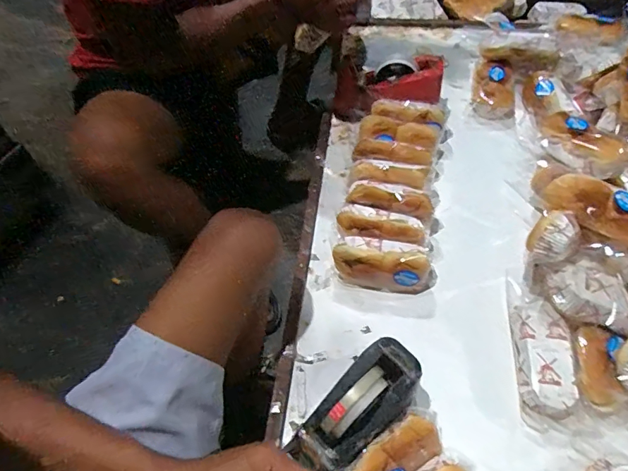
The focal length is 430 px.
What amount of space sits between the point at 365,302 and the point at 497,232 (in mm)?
252

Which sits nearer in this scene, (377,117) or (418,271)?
(418,271)

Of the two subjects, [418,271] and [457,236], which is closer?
[418,271]

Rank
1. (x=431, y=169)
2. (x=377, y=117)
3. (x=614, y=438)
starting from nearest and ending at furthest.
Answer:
1. (x=614, y=438)
2. (x=431, y=169)
3. (x=377, y=117)

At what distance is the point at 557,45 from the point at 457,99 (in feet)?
0.644

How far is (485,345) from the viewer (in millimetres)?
615

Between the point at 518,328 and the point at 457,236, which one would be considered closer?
the point at 518,328

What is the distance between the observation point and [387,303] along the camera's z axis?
0.652m

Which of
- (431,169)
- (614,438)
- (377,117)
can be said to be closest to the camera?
(614,438)

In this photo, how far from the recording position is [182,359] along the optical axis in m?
0.463

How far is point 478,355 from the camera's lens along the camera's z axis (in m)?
0.609

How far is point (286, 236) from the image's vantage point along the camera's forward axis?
66.0 cm

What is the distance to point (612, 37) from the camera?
2.746ft

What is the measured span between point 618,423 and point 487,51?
66.1cm

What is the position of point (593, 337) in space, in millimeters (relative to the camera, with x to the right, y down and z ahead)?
(364, 133, 561)

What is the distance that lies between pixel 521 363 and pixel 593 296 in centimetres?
12.4

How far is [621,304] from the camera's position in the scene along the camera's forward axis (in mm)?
552

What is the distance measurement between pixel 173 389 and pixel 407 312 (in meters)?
0.350

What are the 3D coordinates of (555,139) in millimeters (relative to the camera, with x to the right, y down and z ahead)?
(393, -155, 698)

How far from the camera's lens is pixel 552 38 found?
79.4 centimetres

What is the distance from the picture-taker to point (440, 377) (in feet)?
1.961

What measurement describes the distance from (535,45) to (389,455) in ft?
2.469

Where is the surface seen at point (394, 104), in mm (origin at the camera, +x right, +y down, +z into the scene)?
(144, -235, 766)
